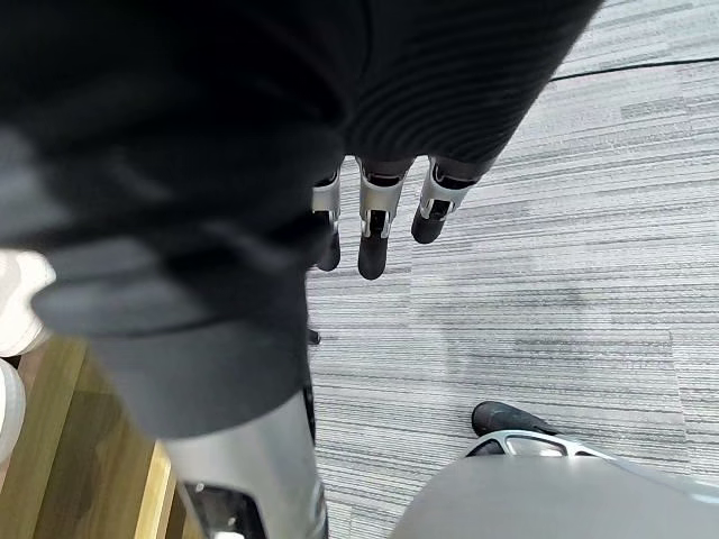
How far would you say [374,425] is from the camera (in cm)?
55.9

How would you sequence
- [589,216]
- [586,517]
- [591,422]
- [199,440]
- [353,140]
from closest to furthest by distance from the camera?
[199,440] → [353,140] → [586,517] → [591,422] → [589,216]

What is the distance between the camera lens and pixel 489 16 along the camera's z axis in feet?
0.165

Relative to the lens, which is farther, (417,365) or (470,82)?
(417,365)

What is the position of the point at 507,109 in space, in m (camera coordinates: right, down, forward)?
(0.036, -0.040, 0.077)

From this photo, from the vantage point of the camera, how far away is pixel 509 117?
0.267ft

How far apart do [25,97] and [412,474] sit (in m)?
0.588

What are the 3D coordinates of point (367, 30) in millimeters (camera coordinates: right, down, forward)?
(3, -38, 50)

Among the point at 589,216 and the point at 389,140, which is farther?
the point at 589,216

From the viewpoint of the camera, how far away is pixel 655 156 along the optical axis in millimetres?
513

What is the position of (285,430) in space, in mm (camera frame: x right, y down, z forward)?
(-12, 28, 64)

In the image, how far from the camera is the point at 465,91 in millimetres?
68

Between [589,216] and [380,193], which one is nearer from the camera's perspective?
[380,193]

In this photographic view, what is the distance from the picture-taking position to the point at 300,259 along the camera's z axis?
0.198 ft

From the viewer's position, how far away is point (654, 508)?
4.81 inches

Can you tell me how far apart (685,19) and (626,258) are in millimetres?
460

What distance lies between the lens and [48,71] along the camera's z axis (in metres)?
0.032

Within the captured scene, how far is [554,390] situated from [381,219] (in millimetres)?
463

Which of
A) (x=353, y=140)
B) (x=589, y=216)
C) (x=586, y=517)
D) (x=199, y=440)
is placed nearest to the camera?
(x=199, y=440)

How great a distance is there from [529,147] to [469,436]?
49.5cm

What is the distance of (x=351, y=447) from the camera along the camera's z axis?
565 millimetres

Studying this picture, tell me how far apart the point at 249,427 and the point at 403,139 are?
2.84 inches

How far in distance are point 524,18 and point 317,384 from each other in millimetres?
616
